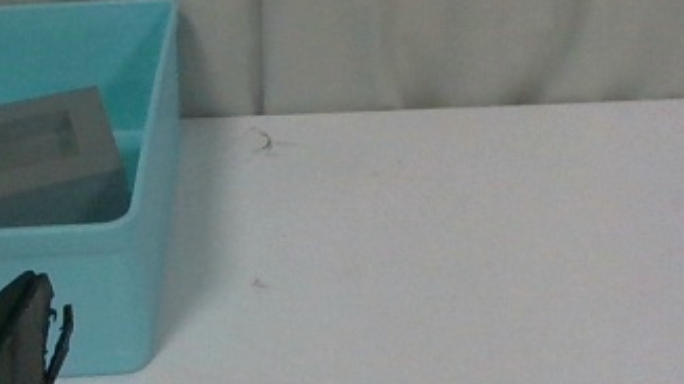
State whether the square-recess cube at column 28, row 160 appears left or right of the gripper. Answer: left
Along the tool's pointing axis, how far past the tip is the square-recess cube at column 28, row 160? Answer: 29.6 cm
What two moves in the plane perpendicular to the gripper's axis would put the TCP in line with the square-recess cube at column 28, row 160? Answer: 15.1 cm left and 18.8 cm down
